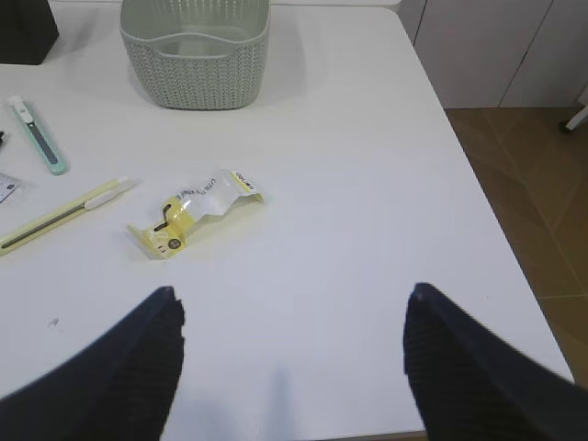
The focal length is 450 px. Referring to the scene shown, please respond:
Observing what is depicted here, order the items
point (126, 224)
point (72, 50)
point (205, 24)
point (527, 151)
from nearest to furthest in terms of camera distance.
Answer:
point (126, 224), point (72, 50), point (205, 24), point (527, 151)

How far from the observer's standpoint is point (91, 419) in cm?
6.8

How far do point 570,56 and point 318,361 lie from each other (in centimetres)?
151.5

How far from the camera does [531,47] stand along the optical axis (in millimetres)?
1412

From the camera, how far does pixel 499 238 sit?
426 millimetres

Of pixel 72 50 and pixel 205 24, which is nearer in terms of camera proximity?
pixel 72 50

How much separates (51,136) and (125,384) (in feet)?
1.512

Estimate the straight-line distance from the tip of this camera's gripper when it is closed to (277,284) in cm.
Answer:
26.3

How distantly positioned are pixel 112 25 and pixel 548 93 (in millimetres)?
1472

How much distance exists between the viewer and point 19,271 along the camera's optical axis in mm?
371

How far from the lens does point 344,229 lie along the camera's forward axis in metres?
0.421

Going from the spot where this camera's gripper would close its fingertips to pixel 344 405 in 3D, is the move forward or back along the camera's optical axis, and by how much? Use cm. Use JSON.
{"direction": "forward", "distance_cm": 20.2}

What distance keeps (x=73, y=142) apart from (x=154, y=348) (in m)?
0.432

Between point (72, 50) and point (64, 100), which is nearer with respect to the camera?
point (64, 100)

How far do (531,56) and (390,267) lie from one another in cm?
134.1

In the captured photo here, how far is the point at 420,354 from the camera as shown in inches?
4.20

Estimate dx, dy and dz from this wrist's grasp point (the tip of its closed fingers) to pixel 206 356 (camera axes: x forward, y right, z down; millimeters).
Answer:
(217, -66, 89)

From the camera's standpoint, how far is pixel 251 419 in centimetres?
31.4

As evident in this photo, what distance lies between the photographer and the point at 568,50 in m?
1.426

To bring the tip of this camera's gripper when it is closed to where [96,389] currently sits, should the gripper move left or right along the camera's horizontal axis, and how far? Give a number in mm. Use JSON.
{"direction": "left", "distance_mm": 30}

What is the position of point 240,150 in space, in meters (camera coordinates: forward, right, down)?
(0.479, -0.059, -0.057)

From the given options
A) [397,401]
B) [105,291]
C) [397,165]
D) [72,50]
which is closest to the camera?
[397,401]

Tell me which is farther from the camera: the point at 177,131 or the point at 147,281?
the point at 177,131

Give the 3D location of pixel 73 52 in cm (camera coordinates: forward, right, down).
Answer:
(56.9, -27.8, -18.9)

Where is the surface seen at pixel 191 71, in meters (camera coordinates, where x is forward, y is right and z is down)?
(0.459, -0.106, -0.135)

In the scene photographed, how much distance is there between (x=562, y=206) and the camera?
51.68 inches

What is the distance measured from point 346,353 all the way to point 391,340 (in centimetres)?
3.8
